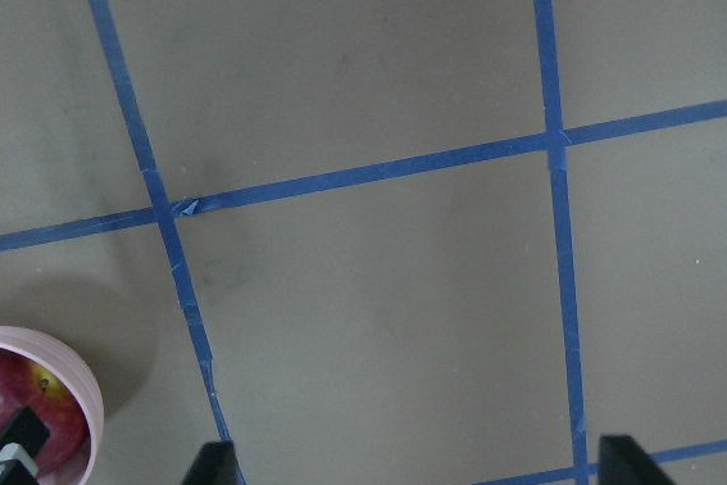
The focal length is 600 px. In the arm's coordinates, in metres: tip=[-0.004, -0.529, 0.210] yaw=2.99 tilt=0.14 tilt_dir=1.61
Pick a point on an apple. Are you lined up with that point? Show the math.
Apple: at (5, 382)
Where the gripper would land: (381, 250)
Gap right in the picture ≈ -0.214 m
Gap up in the picture ≈ -0.057 m
Picture right, in the arm's axes = (cos(yaw), sin(yaw)) = (cos(2.99), sin(2.99)) = (-0.989, 0.151)
Picture up, in the arm's axes = (-sin(yaw), cos(yaw)) = (-0.151, -0.989)
Move = gap right × picture right + gap up × picture up = -0.214 × (-0.989, 0.151) + (-0.057) × (-0.151, -0.989) = (0.220, 0.024) m
Goal = tip + move = (-0.004, -0.529) + (0.220, 0.024) = (0.216, -0.505) m
Length of the move = √(0.220² + 0.024²) = 0.221 m
Lined up (within 0.02 m)? 0.221 ≥ 0.02, so no
